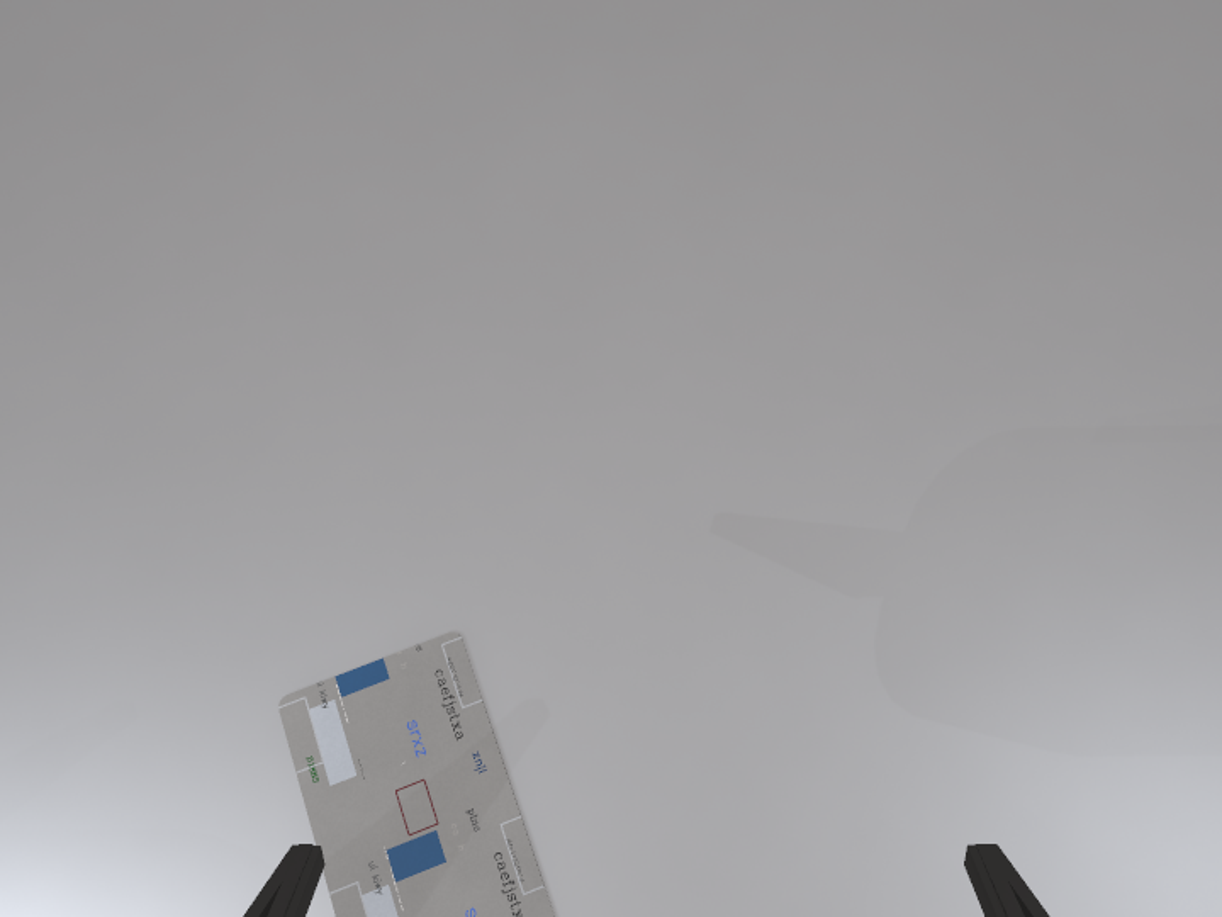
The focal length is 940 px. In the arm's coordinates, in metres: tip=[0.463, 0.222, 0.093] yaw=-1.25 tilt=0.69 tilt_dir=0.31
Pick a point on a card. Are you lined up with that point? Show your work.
Card: at (411, 790)
Spot straight below the gripper: (638, 798)
Error right in the image ≈ -0.061 m
Error up in the image ≈ 0.002 m
Image right, in the arm's axes = (cos(yaw), sin(yaw)) = (cos(-1.25), sin(-1.25)) = (0.315, -0.949)
Image up, in the arm's axes = (-sin(yaw), cos(yaw)) = (0.949, 0.315)
Move = error right × image right + error up × image up = -0.061 × (0.315, -0.949) + 0.002 × (0.949, 0.315) = (-0.017, 0.059) m
New position = tip + move = (0.463, 0.222) + (-0.017, 0.059) = (0.446, 0.281) m
Distance to move = √((-0.017)² + 0.059²) = 0.061 m
Lined up (within 0.02 m)? 0.061 ≥ 0.02, so no
